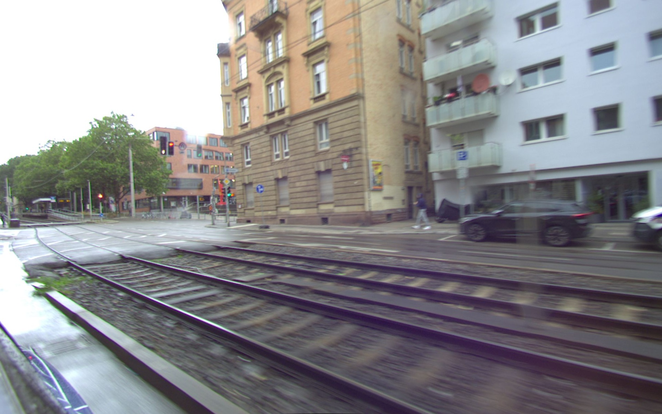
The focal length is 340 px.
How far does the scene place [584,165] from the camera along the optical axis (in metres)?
16.4

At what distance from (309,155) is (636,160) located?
17270 mm

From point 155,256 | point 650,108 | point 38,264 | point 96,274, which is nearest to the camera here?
point 96,274

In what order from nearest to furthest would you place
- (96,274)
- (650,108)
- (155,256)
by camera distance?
(96,274), (155,256), (650,108)

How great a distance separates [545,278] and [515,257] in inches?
134

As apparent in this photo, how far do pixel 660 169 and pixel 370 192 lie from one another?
1331 cm

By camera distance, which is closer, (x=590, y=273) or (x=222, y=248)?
(x=590, y=273)

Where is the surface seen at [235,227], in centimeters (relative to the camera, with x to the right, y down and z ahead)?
(-743, 170, 2834)

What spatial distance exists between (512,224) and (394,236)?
572cm

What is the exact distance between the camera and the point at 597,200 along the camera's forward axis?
16615 millimetres

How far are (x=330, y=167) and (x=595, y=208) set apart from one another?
14465 millimetres

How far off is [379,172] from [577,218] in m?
11.9

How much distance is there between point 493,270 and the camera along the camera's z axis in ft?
24.4

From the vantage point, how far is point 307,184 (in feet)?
79.2

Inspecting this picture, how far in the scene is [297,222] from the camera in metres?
24.8

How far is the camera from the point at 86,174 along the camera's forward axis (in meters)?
53.1

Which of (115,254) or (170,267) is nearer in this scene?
(170,267)

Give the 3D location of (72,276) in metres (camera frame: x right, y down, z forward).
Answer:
(-6.52, 1.76, 8.85)

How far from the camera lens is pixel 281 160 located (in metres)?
26.1

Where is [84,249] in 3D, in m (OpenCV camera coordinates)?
(-9.94, 1.73, 14.16)

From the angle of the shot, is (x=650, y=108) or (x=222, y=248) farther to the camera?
(x=650, y=108)

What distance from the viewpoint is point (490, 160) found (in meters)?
18.1

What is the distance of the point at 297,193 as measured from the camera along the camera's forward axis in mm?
24804
